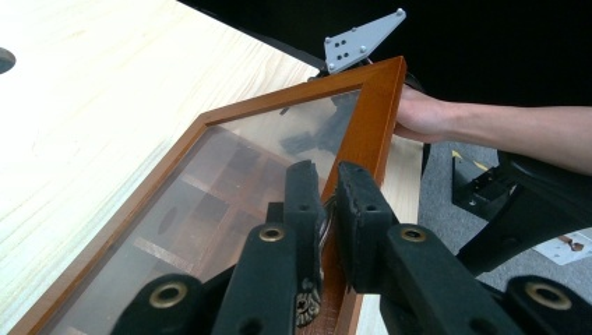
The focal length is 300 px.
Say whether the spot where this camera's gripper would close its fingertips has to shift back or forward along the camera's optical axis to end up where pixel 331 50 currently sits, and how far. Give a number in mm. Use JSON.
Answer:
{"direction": "forward", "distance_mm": 197}

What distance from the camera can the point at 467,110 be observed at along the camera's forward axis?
35.3 cm

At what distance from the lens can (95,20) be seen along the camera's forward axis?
39.8 centimetres

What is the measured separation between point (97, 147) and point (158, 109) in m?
0.078

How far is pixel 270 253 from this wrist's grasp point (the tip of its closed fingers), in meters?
0.052

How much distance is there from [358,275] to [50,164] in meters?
0.318

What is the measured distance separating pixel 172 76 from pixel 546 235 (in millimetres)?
571

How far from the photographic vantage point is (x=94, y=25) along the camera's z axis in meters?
0.391

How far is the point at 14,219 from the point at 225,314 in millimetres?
295

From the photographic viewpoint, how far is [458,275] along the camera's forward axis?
0.190 feet

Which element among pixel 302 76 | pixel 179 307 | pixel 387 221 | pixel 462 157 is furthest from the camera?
pixel 462 157

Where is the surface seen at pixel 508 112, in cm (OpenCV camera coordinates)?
(24.7, -6.4, 34.9)

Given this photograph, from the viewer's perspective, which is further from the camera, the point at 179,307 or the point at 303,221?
the point at 303,221

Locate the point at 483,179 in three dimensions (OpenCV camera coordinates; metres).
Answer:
(0.971, 0.060, 1.560)

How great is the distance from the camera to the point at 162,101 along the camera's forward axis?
0.359 m

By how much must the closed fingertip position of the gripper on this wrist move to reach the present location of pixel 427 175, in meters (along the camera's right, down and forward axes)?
(0.673, 0.031, 1.455)

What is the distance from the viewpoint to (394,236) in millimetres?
71

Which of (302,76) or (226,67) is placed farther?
(302,76)

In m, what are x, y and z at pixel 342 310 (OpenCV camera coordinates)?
(0.013, 0.041, 0.086)

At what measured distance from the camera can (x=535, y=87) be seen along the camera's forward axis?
0.483 metres

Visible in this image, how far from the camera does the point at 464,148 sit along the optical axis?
177.7cm

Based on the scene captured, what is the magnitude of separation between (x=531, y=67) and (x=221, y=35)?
48.9 centimetres

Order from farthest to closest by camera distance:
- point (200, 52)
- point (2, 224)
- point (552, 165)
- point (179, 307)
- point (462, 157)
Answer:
point (462, 157) > point (200, 52) > point (552, 165) > point (2, 224) > point (179, 307)

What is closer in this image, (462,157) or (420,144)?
(420,144)

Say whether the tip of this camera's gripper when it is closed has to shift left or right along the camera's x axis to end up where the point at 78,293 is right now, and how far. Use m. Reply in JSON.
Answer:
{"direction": "left", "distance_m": 0.158}

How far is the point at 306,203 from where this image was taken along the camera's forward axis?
82mm

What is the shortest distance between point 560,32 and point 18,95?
2.248 feet
